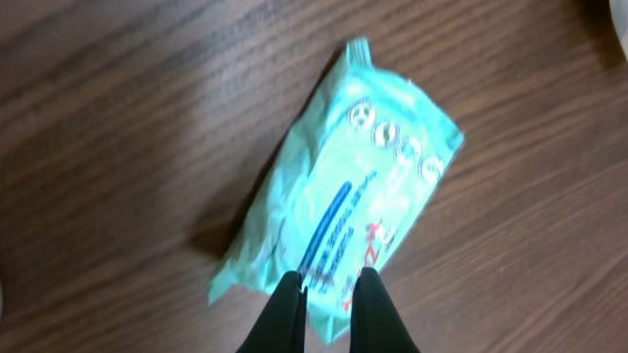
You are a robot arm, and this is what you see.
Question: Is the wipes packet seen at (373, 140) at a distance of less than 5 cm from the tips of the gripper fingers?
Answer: No.

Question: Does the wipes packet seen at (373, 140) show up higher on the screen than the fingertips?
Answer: Yes.

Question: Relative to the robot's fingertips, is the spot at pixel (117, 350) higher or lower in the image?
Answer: Lower.

